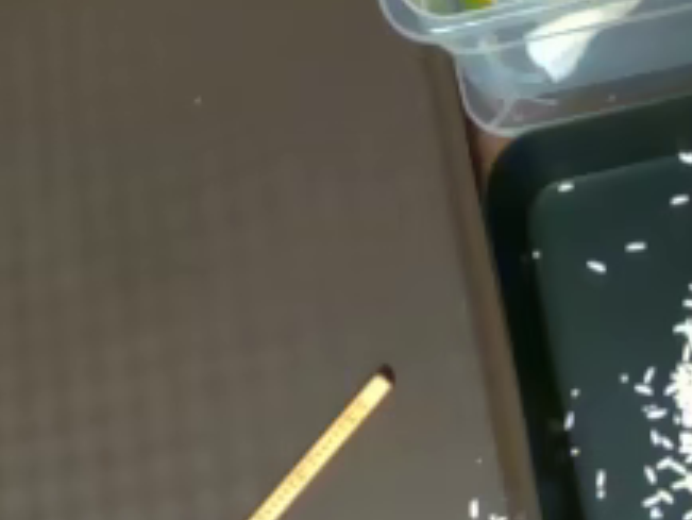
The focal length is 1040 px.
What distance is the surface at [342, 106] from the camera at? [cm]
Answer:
Maybe 43.4 cm.
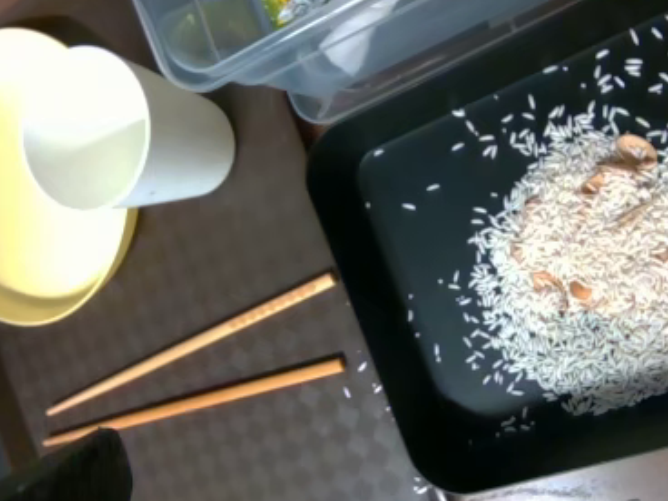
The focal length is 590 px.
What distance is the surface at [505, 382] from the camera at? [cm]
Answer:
Maybe 29.4 cm.
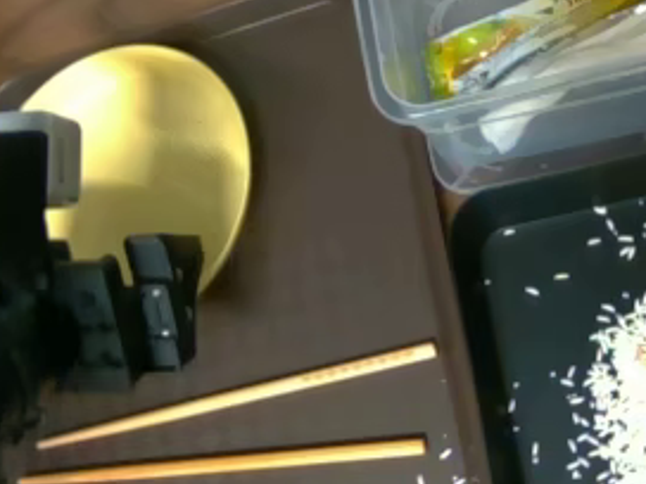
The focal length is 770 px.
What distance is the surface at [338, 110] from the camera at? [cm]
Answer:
Maybe 44.8 cm.
